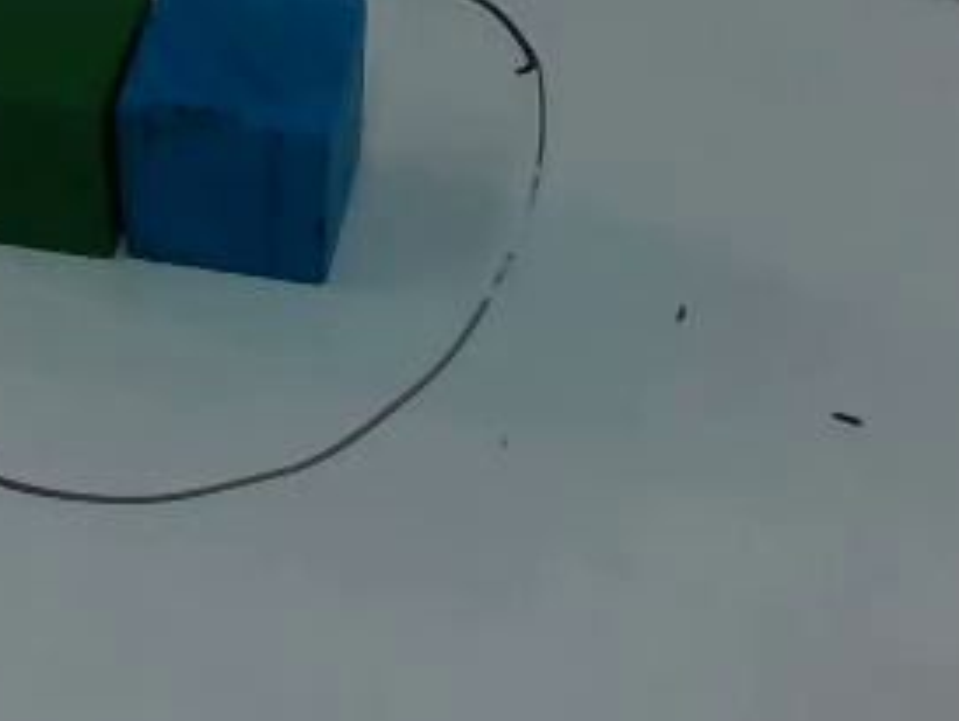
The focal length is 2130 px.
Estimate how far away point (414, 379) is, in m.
0.481
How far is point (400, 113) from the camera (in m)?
0.540
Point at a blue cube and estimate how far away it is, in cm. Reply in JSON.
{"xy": [246, 78], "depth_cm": 47.2}
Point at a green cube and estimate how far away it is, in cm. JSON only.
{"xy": [5, 82], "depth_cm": 47.6}
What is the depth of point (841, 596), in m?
0.438
